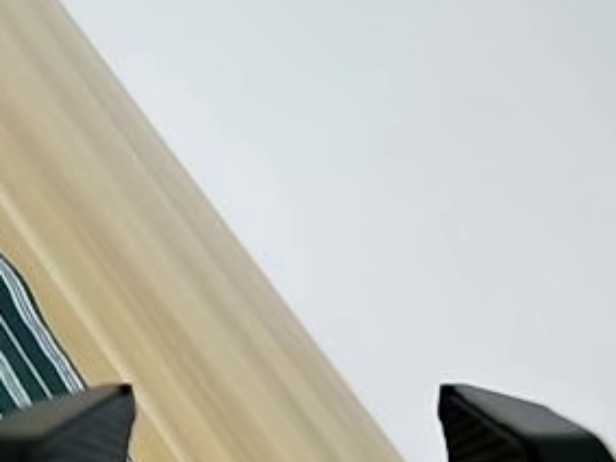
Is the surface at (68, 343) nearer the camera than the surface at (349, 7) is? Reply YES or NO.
YES
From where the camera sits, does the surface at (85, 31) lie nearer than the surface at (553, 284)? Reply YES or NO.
NO
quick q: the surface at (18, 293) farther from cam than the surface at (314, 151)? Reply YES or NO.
NO
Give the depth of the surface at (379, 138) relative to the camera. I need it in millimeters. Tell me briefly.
Roughly 624 mm from the viewpoint.
